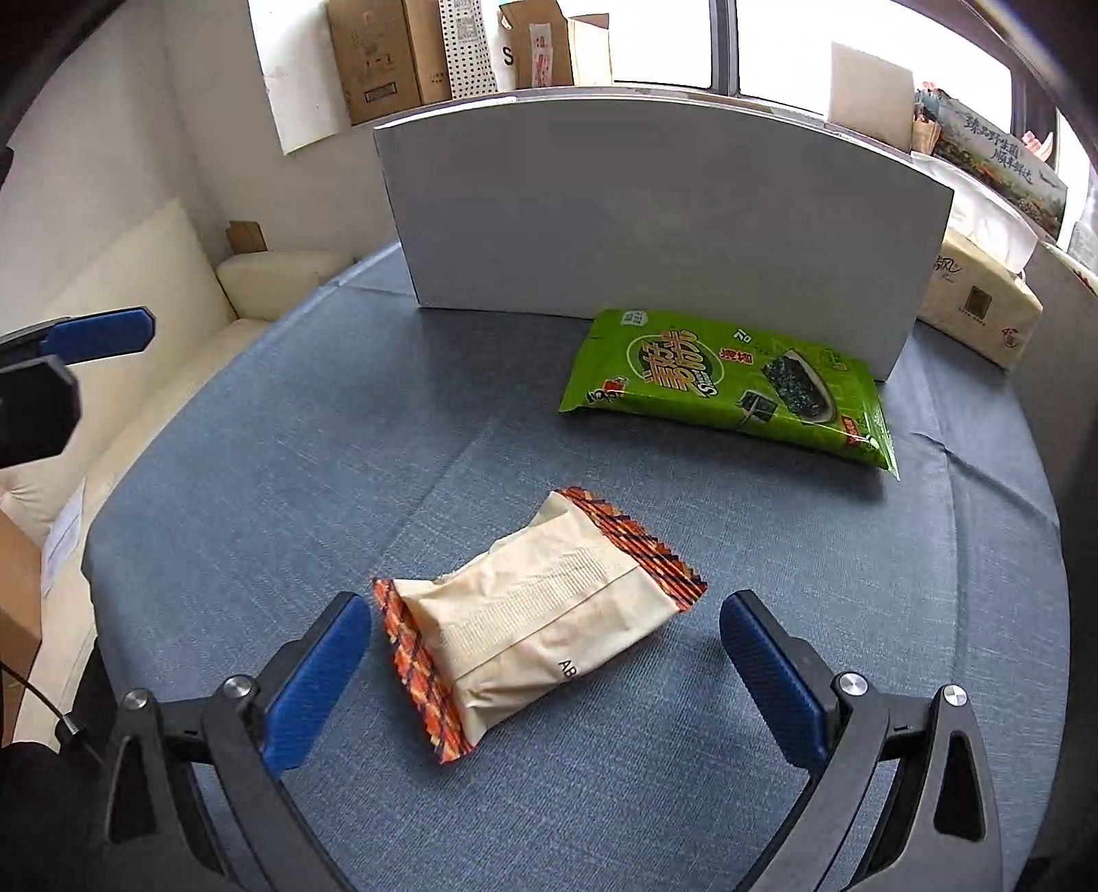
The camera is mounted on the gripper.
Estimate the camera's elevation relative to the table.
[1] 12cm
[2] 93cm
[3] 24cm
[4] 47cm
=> 1
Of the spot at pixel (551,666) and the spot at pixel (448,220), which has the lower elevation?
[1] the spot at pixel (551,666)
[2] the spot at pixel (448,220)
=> 1
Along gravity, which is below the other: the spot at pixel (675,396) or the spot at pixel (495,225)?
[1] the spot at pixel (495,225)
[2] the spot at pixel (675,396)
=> 2
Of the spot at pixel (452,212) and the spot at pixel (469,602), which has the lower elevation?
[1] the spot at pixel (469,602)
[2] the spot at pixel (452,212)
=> 1
